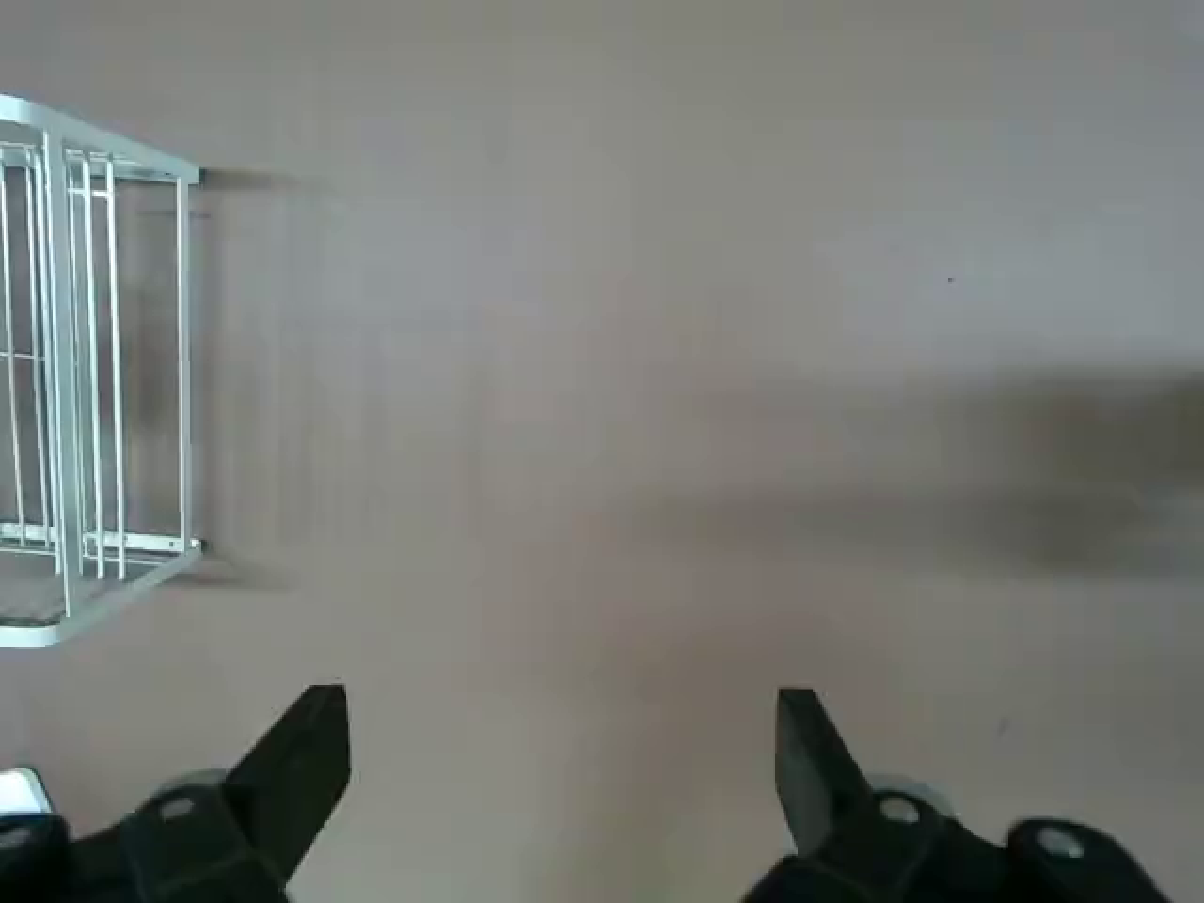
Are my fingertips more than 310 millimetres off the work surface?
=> yep
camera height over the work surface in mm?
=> about 596 millimetres
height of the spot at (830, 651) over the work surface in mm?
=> about 0 millimetres
